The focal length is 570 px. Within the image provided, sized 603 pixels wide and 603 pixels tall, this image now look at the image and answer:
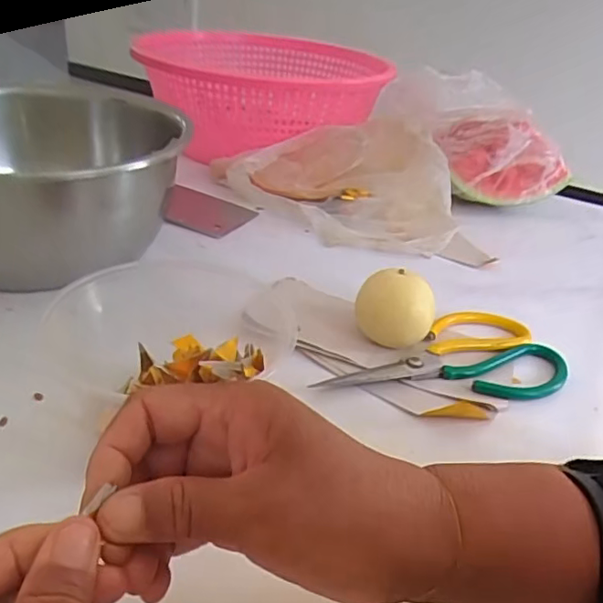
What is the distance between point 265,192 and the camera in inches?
25.28

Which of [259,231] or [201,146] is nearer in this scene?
[259,231]

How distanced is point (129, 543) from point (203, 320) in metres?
0.258

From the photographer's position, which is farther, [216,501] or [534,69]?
[534,69]

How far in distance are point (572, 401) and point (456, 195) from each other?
0.993 ft

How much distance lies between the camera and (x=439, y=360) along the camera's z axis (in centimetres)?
44.0

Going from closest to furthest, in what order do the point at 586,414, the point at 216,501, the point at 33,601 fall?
the point at 33,601, the point at 216,501, the point at 586,414

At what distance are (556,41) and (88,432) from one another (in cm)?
65.2

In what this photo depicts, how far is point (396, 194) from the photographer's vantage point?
604 millimetres

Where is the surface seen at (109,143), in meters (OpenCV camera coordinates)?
(-0.192, -0.157, 0.567)

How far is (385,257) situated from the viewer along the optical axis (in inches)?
22.74

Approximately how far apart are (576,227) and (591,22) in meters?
0.259

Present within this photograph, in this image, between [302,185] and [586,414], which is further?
[302,185]

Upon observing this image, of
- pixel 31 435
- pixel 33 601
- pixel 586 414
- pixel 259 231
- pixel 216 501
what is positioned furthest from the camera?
pixel 259 231

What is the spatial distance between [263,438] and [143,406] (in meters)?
0.046

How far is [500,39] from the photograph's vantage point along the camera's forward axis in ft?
1.826

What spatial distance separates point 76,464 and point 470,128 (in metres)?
0.559

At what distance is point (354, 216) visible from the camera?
1.996 feet

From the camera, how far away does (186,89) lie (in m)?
0.665

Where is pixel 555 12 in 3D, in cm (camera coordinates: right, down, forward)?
(27.3, -31.0, 60.9)

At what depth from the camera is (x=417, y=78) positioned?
24.04 inches

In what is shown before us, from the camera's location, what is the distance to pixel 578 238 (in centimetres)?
64.9

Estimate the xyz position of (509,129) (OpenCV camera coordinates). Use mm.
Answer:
(226, -187, 619)
